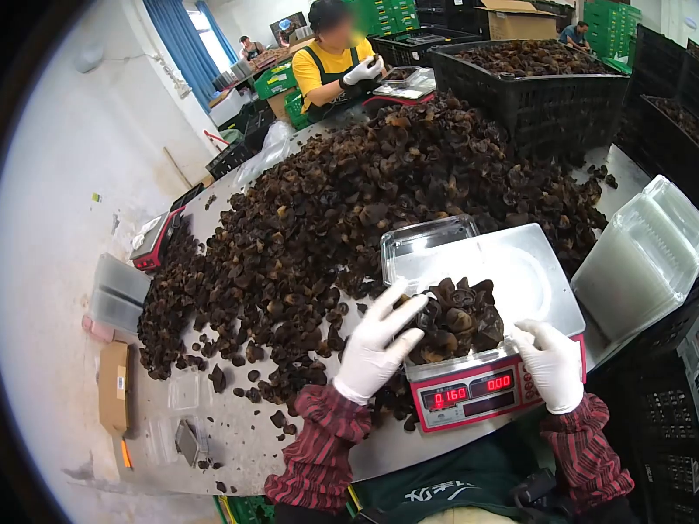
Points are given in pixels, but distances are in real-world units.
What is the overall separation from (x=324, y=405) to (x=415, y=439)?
0.230 m

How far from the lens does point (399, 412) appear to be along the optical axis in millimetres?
421

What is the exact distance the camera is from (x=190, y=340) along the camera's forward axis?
0.760m

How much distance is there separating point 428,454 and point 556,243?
50.1 cm

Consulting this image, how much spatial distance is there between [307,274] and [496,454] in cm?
56.4

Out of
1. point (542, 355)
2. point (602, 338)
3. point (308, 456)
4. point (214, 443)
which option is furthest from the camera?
point (214, 443)

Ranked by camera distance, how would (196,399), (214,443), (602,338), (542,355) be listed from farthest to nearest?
(196,399) > (214,443) > (602,338) > (542,355)

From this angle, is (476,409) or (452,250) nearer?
(476,409)

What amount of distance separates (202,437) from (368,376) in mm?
598

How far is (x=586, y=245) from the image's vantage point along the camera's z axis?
411 millimetres

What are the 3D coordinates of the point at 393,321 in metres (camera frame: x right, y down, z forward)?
(0.050, 0.069, 0.301)

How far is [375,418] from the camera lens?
0.434m

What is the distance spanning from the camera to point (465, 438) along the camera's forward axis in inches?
14.37

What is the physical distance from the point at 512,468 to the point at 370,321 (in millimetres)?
381

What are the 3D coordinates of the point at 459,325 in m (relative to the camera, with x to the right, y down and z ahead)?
(0.144, 0.084, 0.328)

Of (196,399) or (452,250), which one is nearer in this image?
(452,250)

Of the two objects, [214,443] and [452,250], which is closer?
[452,250]

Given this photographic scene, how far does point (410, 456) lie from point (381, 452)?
56 mm

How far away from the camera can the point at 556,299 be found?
32.5 cm

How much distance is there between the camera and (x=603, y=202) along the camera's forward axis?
0.458 m

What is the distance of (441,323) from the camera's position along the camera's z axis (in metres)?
0.347

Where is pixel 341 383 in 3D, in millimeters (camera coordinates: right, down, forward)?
(-14, 141, 294)

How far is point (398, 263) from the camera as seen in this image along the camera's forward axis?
1.543 ft
